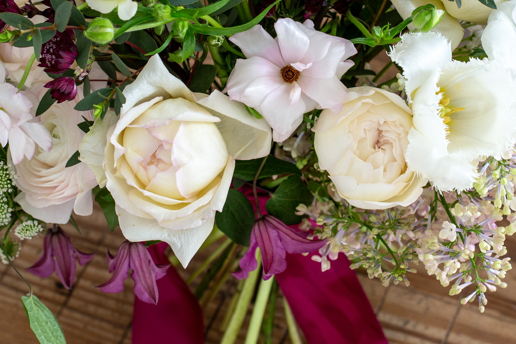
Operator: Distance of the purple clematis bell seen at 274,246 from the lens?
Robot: 45.5 cm
